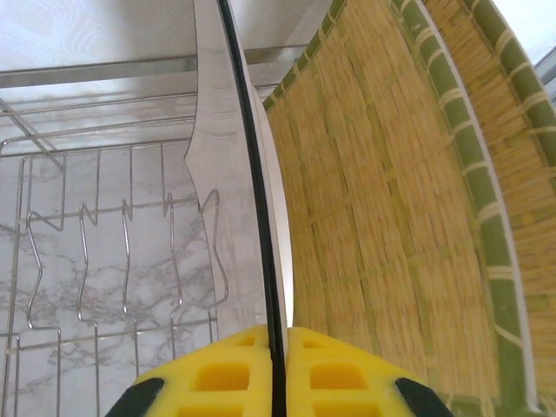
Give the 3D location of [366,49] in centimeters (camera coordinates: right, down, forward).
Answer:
(4.5, -8.3, 17.4)

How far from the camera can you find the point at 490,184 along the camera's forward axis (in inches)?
4.68

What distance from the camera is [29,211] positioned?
0.328 m

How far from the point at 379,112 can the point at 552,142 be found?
0.072 meters

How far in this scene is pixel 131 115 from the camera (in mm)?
306

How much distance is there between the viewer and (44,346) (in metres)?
0.295

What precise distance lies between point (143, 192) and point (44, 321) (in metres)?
0.144

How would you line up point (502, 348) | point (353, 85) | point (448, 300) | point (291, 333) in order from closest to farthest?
point (291, 333) < point (502, 348) < point (448, 300) < point (353, 85)

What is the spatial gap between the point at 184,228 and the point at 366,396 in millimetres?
293

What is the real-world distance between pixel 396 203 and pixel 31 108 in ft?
0.962

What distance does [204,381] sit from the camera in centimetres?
6.9

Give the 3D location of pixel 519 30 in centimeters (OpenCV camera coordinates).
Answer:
(19.5, -14.5, 27.3)

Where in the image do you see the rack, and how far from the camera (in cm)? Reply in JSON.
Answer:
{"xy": [87, 226], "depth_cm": 32.8}

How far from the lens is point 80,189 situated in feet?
1.108

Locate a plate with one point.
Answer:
[248, 174]

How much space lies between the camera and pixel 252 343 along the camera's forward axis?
0.263ft

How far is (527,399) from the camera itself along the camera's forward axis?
0.314 feet

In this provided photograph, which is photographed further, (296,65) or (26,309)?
(26,309)

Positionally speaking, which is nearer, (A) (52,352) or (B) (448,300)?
(B) (448,300)
